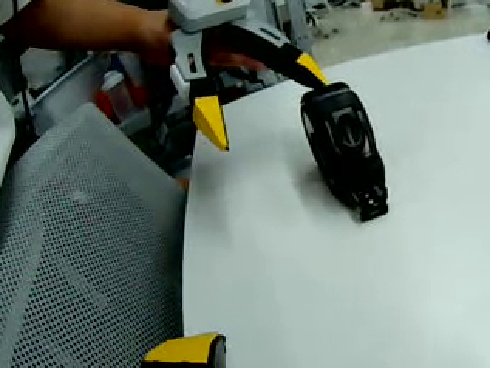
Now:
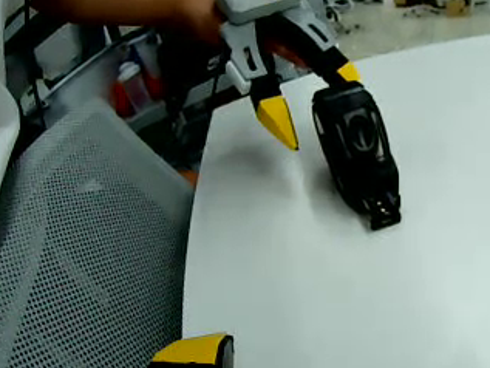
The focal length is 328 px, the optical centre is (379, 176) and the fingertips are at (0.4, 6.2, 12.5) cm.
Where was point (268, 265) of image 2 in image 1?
[262, 259]
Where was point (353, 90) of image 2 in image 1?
[339, 91]
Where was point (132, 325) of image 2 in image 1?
[130, 324]
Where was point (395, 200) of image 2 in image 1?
[382, 193]
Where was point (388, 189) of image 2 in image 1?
[375, 182]
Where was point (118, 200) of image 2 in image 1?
[112, 202]
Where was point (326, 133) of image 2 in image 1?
[316, 132]
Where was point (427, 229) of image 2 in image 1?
[414, 224]
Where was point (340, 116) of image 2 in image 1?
[329, 115]
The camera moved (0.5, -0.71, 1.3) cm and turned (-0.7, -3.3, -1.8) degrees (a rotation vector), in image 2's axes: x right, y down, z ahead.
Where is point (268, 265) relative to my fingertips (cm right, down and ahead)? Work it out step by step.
In image 1: (262, 259)
Lens distortion: significant, but it mostly cancels in the depth
With the camera's turn undone = (262, 259) rotated by (0.7, 3.3, 1.8) degrees = (281, 250)
Parallax in y = 250 - 265 = -15 px
Pixels from centre = 250 - 176 = 74 px
Depth = (focal length · move down - pixels from centre · move ahead) / parallax = (328 · (-0.71) - 74 · 1.3) / (-15) = (-232.88 - 96.2) / (-15) = -329.08 / (-15) = 21.9 cm
Right of the camera ≈ -8.0 cm
Down from the camera ≈ 6.3 cm
From the fingertips = (right, down, depth) - fingertips = (-8.0, 6.3, 21.9) - (0.4, 6.2, 12.5) = (-8.4, 0.1, 9.4) cm
Between the fingers? no
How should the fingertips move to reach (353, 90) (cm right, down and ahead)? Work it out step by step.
In image 1: (339, 91)
Lens distortion: small
With the camera's turn undone = (339, 91) rotated by (0.7, 3.3, 1.8) degrees = (361, 86)
Parallax in x = 361 - 353 = 8 px, too small to triangulate
Estimated depth ≈ 23.3 cm
Right of the camera ≈ -1.9 cm
Down from the camera ≈ -6.3 cm
From the fingertips = (right, down, depth) - fingertips = (-1.9, -6.3, 23.3) - (0.4, 6.2, 12.5) = (-2.3, -12.5, 10.8) cm
Between the fingers? no
